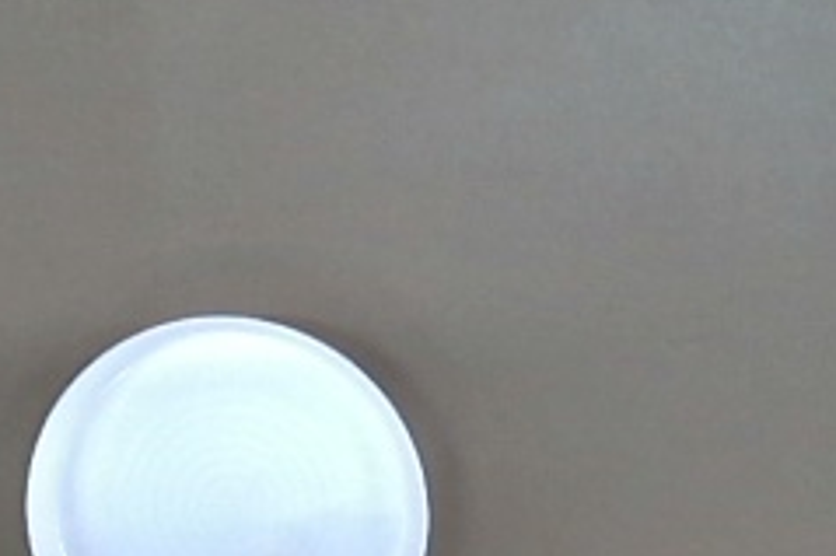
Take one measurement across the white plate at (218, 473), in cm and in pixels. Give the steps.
Actual span ≈ 18.2 cm
Opposite edges: (29, 508), (424, 508)
Span in pixels = 424 - 29 = 395 px
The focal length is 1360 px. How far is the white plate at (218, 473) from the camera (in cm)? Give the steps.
Distance = focal length * actual span / span in pixels = 1360 * 18.2 / 395 = 62.7 cm
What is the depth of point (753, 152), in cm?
59.6
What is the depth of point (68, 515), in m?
0.63
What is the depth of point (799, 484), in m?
0.62
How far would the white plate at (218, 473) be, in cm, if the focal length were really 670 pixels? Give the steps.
Distance = focal length * actual span / span in pixels = 670 * 18.2 / 395 = 30.9 cm
